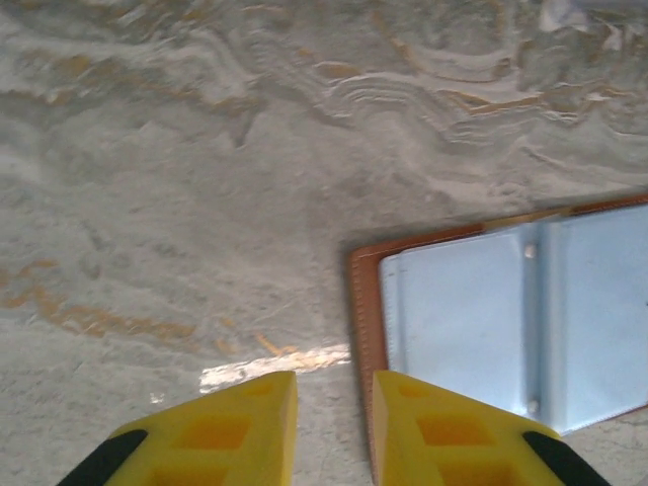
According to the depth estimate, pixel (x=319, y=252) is 14.7 centimeters from the camera.
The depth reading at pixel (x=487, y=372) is 16.2 centimeters.
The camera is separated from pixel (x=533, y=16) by 15.0 centimeters.
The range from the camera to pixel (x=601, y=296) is 16.9 centimeters.
